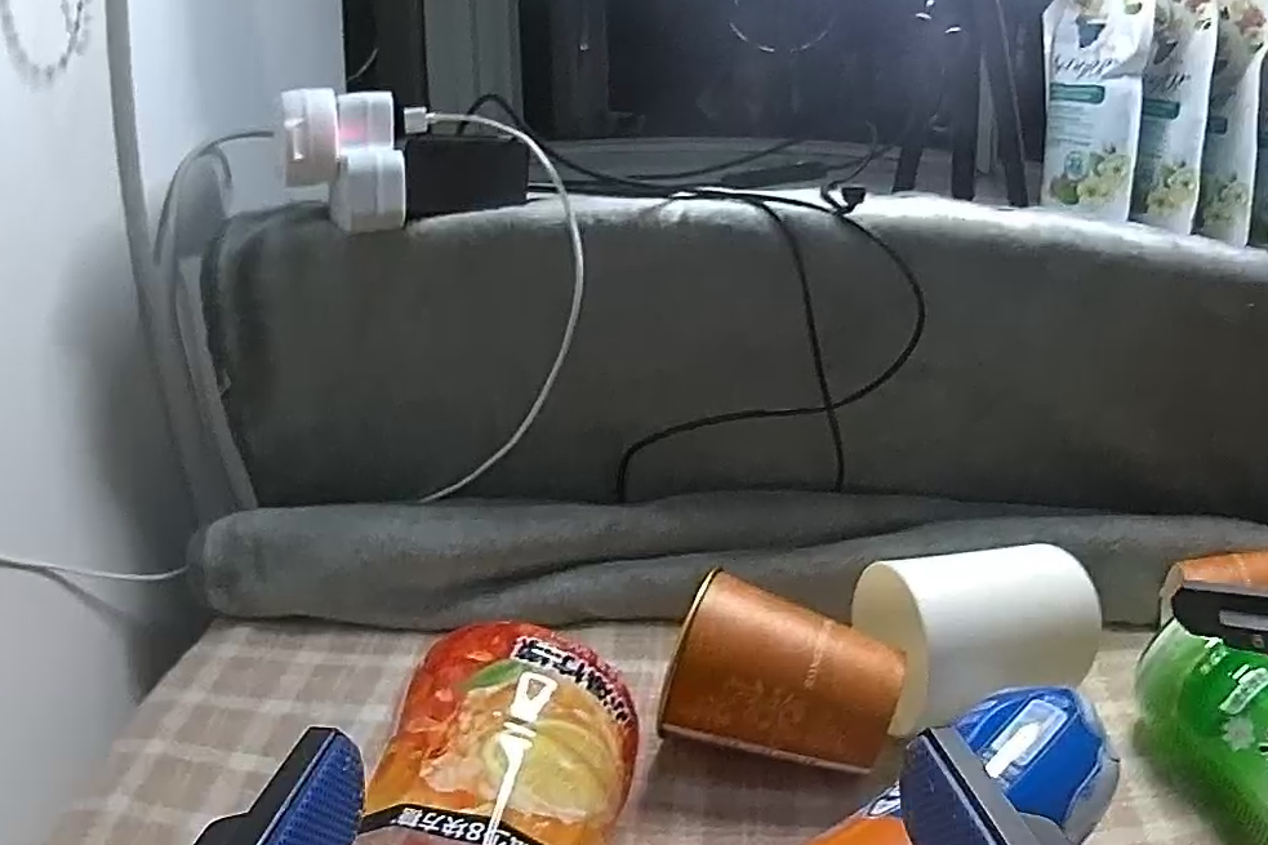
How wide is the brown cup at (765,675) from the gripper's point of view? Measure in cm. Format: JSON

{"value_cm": 5.6}

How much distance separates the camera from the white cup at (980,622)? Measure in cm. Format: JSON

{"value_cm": 28.0}

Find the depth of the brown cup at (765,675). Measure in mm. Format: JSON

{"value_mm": 275}

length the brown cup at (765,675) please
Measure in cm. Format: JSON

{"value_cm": 8.2}

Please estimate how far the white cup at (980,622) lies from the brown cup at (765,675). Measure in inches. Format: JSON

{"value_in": 3.4}

